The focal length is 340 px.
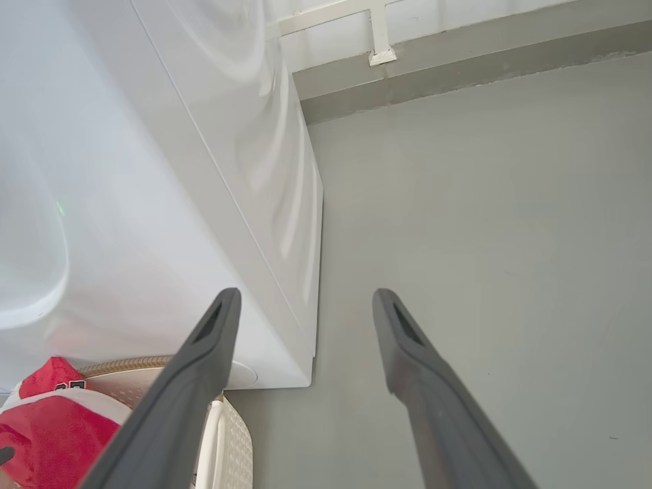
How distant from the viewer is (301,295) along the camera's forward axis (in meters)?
0.406

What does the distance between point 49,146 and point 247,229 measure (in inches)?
5.51

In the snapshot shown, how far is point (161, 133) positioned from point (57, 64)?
0.051 metres

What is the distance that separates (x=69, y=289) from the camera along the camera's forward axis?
254 millimetres

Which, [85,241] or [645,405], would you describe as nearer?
[85,241]

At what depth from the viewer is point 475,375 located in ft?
1.237

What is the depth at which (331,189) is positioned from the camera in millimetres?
704

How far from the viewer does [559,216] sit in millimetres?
512

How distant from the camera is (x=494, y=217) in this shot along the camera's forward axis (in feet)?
1.782

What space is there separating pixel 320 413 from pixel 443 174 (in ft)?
1.555

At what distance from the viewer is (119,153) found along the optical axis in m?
0.171

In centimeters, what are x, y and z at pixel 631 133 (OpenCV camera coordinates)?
(50.6, -18.3, 59.9)

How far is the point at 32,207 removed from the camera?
0.213 metres

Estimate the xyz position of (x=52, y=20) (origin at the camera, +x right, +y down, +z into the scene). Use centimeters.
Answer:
(-11.0, -9.0, 12.9)

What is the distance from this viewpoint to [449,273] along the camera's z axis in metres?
0.489

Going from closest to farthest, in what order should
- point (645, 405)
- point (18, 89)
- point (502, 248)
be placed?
point (18, 89) < point (645, 405) < point (502, 248)

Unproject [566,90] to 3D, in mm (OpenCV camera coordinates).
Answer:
(485, -311, 735)

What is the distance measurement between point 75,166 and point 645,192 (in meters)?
0.676

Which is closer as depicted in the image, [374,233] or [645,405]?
[645,405]

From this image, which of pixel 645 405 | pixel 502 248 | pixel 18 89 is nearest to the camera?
pixel 18 89

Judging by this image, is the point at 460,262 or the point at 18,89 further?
the point at 460,262

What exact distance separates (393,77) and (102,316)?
31.74 inches

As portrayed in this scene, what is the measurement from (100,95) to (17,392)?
362mm
